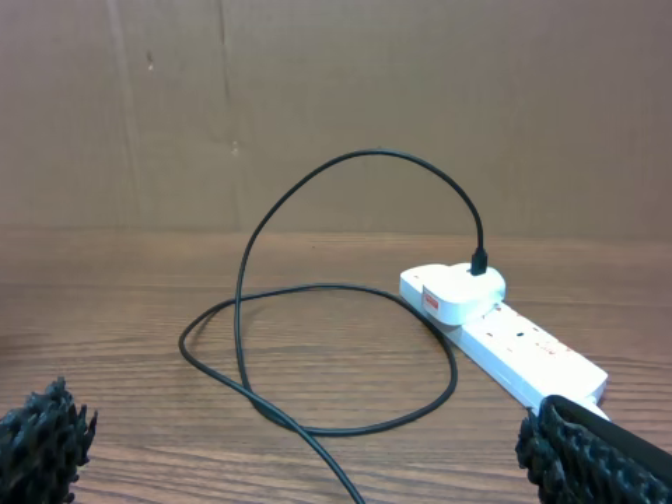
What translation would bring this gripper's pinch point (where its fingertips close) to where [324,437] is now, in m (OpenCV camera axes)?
(-0.004, 0.094, 0.220)

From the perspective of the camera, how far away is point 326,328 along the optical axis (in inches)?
16.89

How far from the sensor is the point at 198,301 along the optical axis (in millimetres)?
474

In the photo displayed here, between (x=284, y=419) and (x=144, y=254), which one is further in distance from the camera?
(x=144, y=254)

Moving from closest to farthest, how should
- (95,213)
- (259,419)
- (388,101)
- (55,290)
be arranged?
1. (259,419)
2. (55,290)
3. (388,101)
4. (95,213)

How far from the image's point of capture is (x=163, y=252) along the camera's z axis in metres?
0.580

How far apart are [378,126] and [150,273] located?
332 millimetres

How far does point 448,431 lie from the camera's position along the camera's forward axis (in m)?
0.319

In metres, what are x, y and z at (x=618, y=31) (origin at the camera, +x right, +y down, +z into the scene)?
(0.311, -0.243, 0.509)

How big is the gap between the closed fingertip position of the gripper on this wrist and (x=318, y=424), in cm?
24.7

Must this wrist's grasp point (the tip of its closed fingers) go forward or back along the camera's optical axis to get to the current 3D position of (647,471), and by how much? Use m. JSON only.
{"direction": "back", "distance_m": 0.027}

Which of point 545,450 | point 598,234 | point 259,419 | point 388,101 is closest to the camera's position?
point 545,450

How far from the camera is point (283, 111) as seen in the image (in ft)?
1.879

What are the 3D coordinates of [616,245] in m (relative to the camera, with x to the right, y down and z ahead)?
(0.352, -0.008, 0.583)

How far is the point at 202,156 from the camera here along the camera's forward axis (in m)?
0.604

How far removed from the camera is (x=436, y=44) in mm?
528

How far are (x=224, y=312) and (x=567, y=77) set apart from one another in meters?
0.469

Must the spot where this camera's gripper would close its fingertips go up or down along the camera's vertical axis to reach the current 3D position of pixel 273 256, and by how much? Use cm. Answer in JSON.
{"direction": "up", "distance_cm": 2.8}

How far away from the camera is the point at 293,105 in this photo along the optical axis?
0.569 meters

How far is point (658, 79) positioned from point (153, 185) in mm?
639

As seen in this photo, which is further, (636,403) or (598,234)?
(598,234)

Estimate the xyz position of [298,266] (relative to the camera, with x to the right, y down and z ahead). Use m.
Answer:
(-0.045, 0.017, 0.541)

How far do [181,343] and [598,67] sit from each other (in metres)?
0.540

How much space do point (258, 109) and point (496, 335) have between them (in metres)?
0.392

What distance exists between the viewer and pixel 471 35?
0.522m

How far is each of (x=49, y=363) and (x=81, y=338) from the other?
3.8 cm

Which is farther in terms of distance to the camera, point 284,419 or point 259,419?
point 259,419
